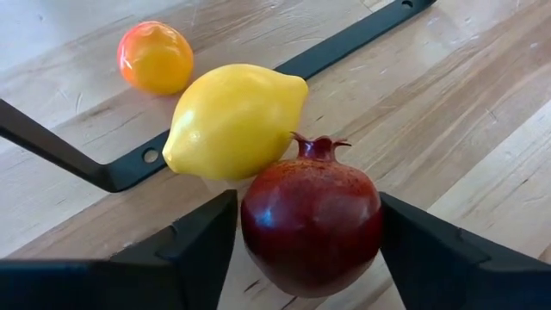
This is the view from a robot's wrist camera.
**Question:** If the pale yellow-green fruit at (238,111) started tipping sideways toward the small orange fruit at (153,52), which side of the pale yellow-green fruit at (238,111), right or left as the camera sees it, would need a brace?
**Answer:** Left.

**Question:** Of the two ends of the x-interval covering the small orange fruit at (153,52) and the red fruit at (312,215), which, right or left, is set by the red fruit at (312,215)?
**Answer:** Right.

